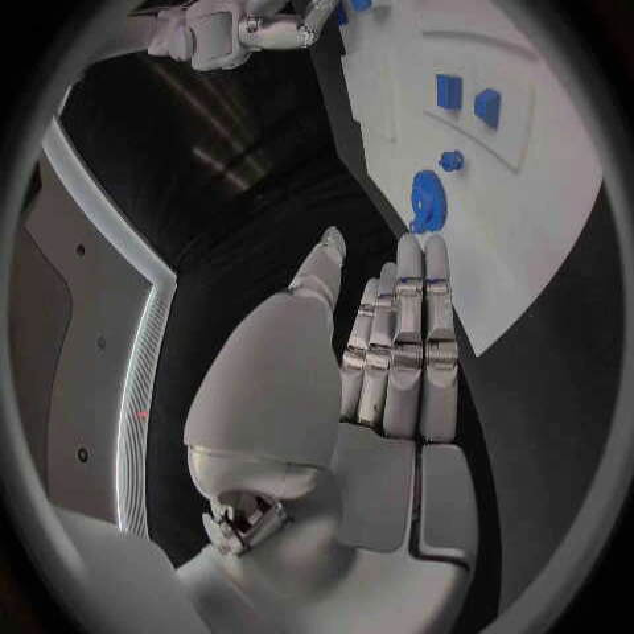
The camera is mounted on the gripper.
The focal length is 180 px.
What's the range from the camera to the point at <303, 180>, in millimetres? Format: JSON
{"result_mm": 954}
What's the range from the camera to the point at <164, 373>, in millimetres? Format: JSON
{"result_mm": 989}
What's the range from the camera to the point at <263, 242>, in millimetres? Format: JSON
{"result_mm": 942}
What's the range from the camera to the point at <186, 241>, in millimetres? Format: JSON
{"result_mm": 1141}
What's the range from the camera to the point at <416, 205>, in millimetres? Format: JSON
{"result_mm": 182}
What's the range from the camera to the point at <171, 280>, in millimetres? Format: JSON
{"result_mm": 1198}
